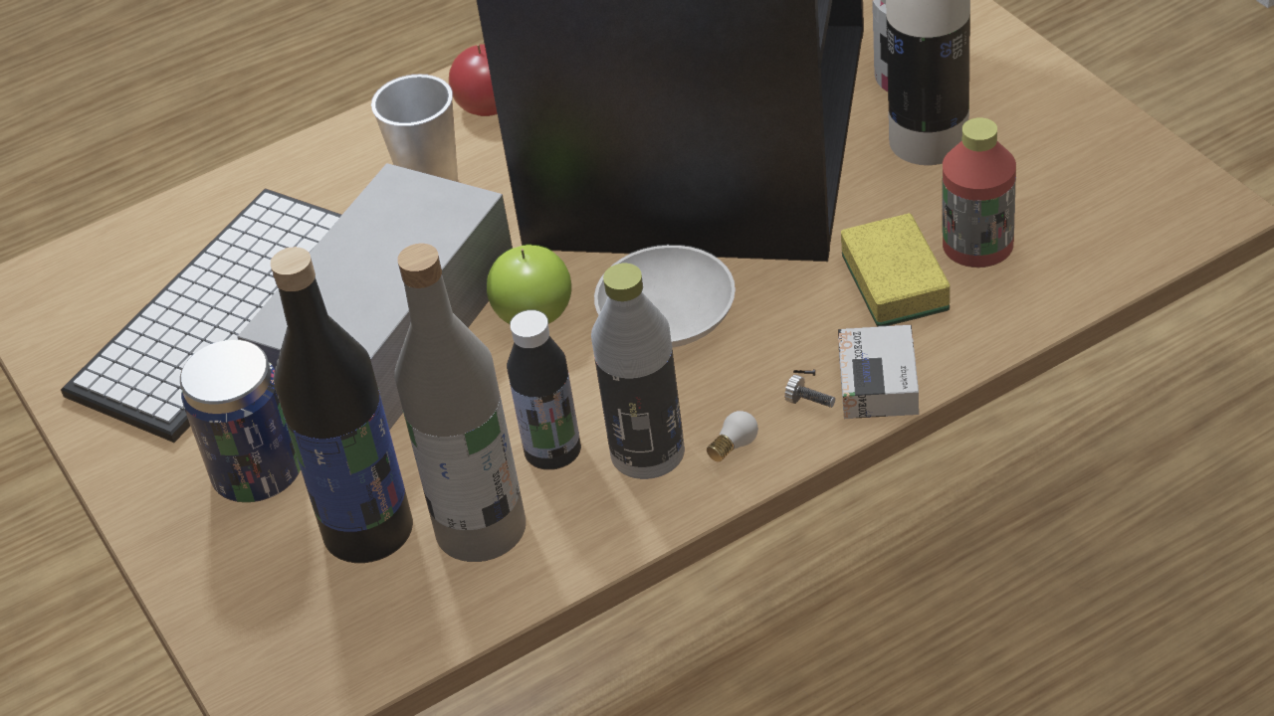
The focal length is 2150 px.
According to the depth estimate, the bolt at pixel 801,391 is 1.83 meters from the camera.
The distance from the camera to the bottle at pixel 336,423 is 1.64 meters.
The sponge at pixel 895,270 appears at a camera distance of 1.89 meters.
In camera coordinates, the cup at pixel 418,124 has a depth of 1.98 meters.
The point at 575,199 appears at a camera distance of 1.95 meters.
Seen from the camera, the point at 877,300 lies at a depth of 1.87 meters.
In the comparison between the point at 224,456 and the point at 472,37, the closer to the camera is the point at 224,456.
